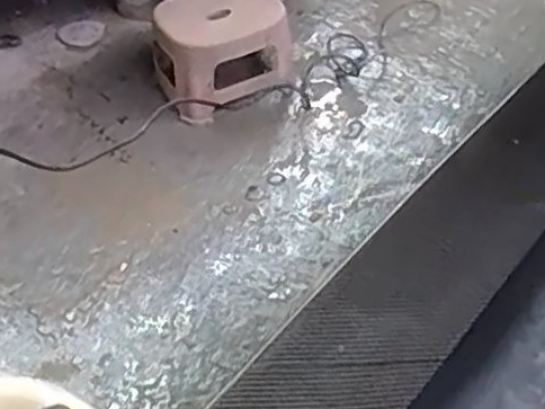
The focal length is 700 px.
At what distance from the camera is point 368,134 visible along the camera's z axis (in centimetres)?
141.0

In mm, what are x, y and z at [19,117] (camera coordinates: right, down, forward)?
(-561, -192, 1514)

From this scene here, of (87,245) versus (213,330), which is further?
(87,245)

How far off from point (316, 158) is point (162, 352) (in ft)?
1.624

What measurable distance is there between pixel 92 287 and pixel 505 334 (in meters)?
0.669

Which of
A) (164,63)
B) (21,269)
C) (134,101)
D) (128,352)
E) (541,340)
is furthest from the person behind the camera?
(134,101)

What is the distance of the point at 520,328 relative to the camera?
0.798 meters

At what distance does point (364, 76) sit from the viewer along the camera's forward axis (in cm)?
153.2

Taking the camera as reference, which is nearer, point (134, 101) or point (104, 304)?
point (104, 304)

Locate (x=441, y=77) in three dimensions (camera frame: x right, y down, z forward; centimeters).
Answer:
(37.0, -28.1, 153.0)

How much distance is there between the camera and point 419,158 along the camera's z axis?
1.352m

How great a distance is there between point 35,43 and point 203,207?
0.749 metres

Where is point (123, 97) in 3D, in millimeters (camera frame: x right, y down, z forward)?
(-358, -256, 1640)

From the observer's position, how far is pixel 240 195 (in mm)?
1303

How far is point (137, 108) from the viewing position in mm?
1631

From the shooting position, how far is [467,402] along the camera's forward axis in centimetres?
74.2

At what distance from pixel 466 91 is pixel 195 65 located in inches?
22.45

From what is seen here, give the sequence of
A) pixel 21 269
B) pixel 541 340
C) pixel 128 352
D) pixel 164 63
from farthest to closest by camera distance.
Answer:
pixel 164 63, pixel 21 269, pixel 128 352, pixel 541 340

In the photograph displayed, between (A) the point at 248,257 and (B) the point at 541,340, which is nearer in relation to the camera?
(B) the point at 541,340

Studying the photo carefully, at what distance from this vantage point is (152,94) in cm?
171.7

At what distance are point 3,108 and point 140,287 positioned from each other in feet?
2.087

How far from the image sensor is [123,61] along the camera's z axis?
174.4cm

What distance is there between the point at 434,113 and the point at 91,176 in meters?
0.711
